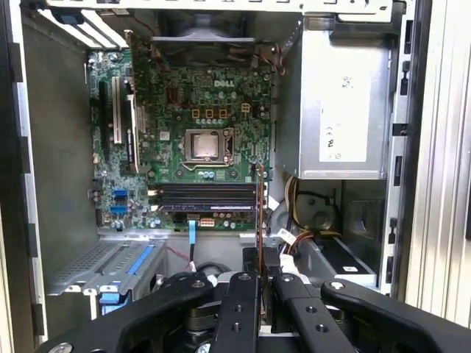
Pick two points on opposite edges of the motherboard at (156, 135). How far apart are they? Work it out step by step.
True size ≈ 24.5 cm
Edge pixels: (92, 135), (271, 135)
Size in pixels = 271 − 92 = 179 px
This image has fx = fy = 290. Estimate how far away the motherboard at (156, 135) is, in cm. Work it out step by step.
Depth = focal length × true size ÷ size in pixels = 290 × 24.5 ÷ 179 = 39.7 cm
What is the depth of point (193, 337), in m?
0.106
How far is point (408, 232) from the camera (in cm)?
25.9
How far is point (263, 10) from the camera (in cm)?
23.2
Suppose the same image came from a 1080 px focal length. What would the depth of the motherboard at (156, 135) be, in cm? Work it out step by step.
Depth = focal length × true size ÷ size in pixels = 1080 × 24.5 ÷ 179 = 147.8 cm
